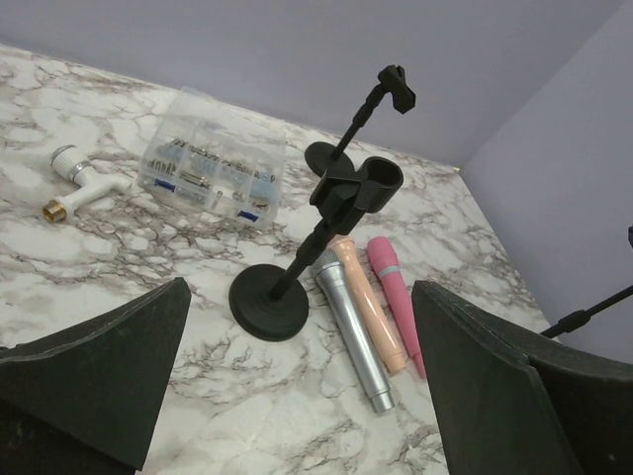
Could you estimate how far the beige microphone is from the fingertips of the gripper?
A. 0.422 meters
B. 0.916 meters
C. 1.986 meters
A.
